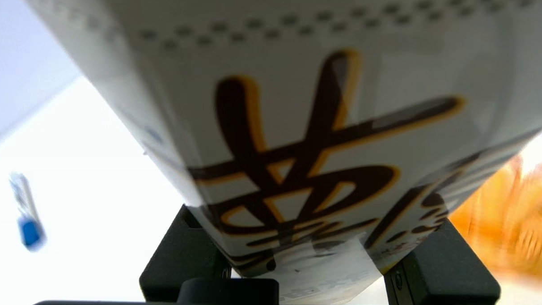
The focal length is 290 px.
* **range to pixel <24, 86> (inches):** 20.3
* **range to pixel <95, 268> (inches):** 12.6
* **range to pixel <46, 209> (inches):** 15.5
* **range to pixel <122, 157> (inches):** 17.3
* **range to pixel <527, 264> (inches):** 9.3
